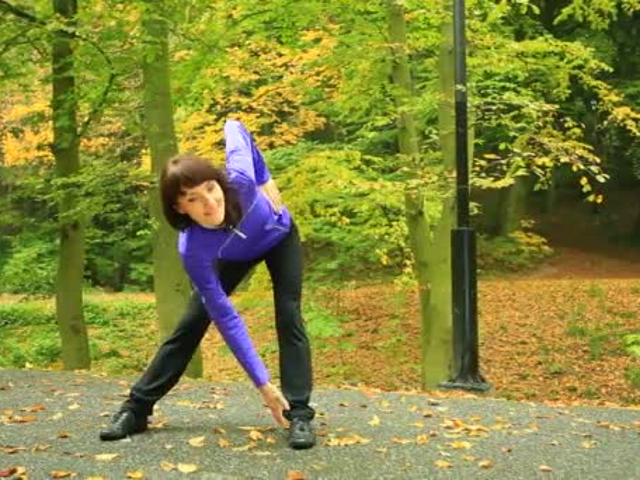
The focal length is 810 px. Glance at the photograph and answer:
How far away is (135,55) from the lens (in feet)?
29.3

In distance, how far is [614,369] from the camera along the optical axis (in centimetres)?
1232

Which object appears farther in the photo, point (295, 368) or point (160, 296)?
point (160, 296)

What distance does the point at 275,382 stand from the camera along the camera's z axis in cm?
1137

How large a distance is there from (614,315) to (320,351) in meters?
5.36

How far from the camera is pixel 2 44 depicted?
914 cm

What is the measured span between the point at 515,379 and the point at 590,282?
5158mm

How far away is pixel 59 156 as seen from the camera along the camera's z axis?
10.5m

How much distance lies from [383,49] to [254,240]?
6675 mm

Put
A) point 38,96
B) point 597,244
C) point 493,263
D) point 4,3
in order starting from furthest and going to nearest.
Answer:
point 597,244 → point 493,263 → point 38,96 → point 4,3

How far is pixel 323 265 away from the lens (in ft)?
46.9

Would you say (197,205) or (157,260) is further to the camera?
(157,260)

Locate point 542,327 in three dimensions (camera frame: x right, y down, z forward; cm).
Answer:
(402, 158, 1468)

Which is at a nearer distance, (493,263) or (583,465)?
(583,465)

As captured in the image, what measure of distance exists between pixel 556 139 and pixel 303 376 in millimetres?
5680

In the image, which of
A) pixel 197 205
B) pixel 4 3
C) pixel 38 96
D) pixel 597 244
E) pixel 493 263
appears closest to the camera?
pixel 197 205

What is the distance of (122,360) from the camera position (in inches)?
628

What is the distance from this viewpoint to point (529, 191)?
2635 centimetres

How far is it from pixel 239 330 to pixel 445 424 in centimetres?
178

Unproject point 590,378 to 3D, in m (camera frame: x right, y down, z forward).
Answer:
(4.04, 2.07, 12.16)

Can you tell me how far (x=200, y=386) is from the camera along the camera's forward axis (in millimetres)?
6651

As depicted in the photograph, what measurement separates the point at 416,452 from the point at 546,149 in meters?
5.61

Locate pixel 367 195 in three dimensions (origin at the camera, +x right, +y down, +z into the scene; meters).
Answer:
(0.58, -0.54, 9.99)
